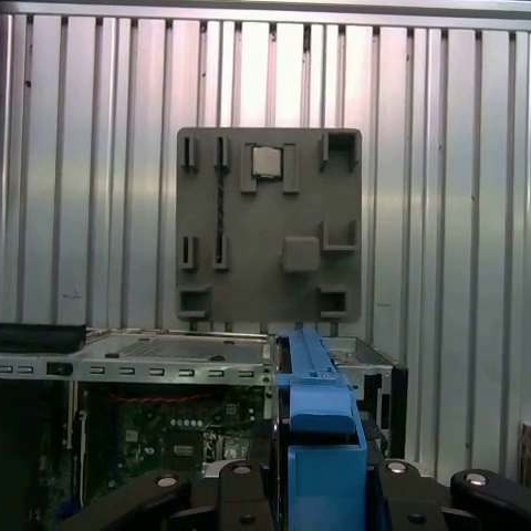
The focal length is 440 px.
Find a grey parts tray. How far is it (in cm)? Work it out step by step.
Location: (269, 249)
Opposite edges: (268, 129), (268, 321)
Span in pixels = 321 − 129 = 192 px
True span ≈ 21.4 cm
Distance from the camera = focal length × true span ÷ span in pixels = 440 × 21.4 ÷ 192 = 49.0 cm
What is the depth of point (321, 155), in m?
0.48
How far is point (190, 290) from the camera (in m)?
0.46
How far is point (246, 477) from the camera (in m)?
0.11
